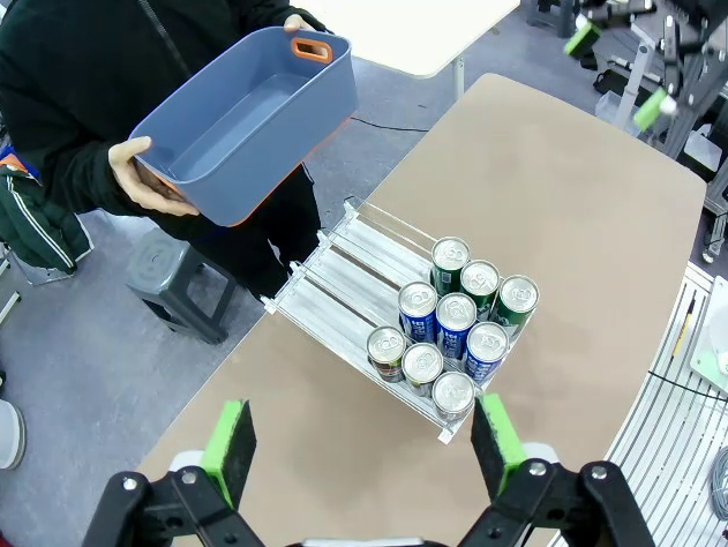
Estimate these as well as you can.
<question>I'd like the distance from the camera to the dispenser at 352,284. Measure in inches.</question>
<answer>Estimated at 27.7 in.</answer>
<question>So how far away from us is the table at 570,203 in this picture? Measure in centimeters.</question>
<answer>The table at 570,203 sits about 70.8 cm away.</answer>
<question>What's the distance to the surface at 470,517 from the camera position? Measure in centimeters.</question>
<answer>51.1 cm or so.</answer>
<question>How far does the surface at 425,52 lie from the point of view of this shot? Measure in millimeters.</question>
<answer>About 981 mm.</answer>
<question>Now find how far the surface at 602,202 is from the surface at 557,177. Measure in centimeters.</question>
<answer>Close to 10.3 cm.</answer>
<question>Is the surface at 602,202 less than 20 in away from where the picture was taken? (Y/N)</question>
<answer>N.</answer>
